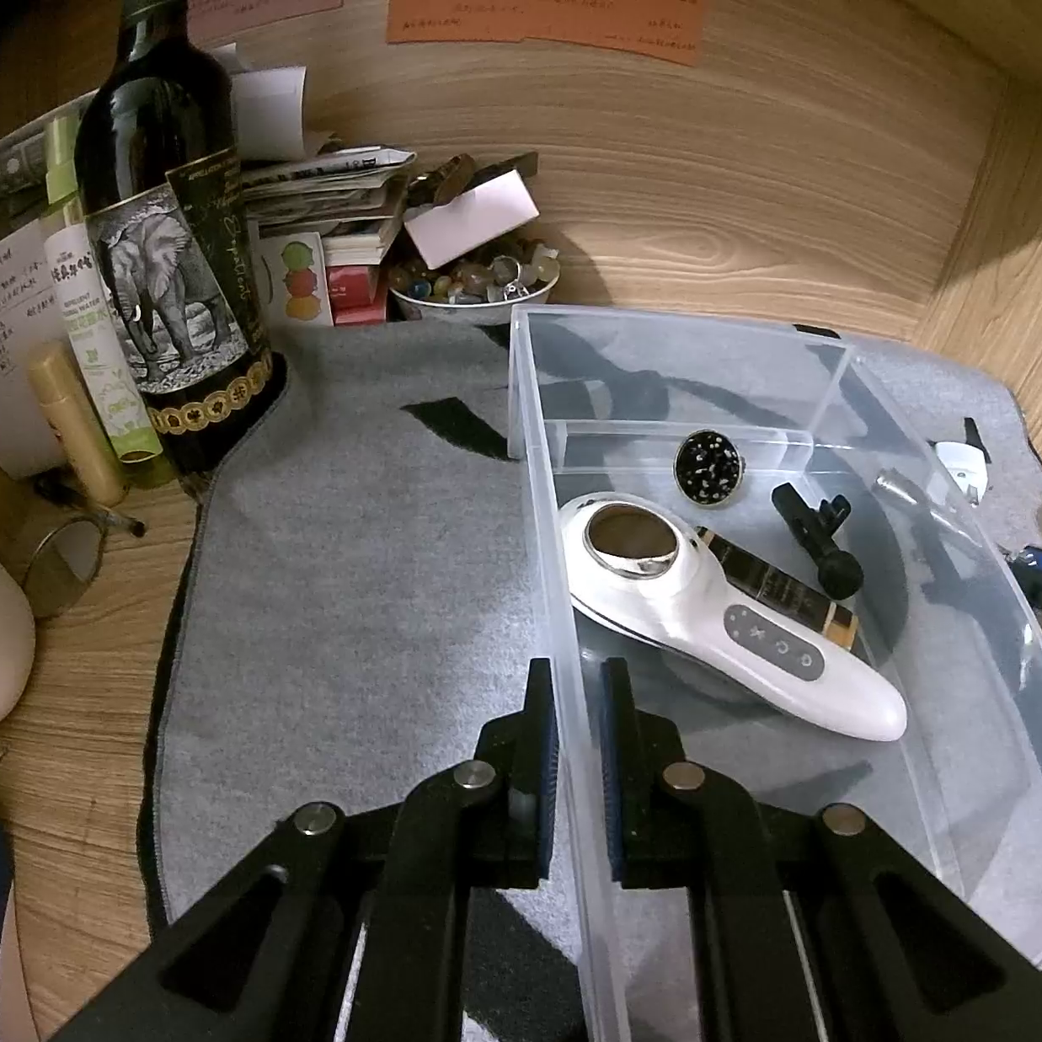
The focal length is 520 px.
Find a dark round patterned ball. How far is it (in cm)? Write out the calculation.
Location: (709, 469)
Endpoints: (682, 442), (733, 493)
Apparent size = sqrt((733 - 682)^2 + (493 - 442)^2) = 72 px
Actual size ≈ 3.2 cm
Distance = focal length * actual size / apparent size = 520 * 3.2 / 72 = 23.1 cm
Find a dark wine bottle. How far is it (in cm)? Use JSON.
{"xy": [204, 359], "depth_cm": 15.6}
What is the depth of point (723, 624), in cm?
16.5
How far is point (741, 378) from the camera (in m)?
0.22
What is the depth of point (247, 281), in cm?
16.0
